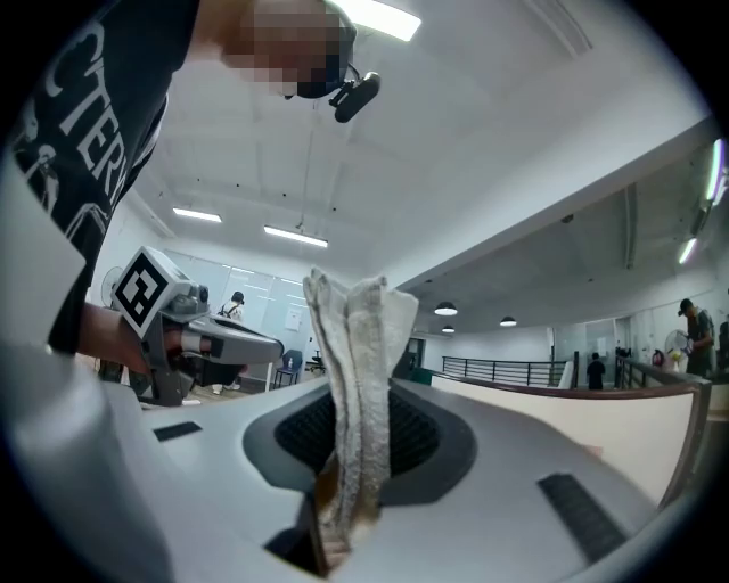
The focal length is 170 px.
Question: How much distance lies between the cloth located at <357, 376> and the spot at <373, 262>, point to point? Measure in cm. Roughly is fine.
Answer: 391 centimetres.

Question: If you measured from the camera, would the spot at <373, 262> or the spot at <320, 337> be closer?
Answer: The spot at <320, 337>.

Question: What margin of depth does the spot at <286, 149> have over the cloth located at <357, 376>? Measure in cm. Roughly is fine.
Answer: 201 centimetres.

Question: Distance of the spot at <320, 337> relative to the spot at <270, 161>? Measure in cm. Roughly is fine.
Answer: 347 centimetres.

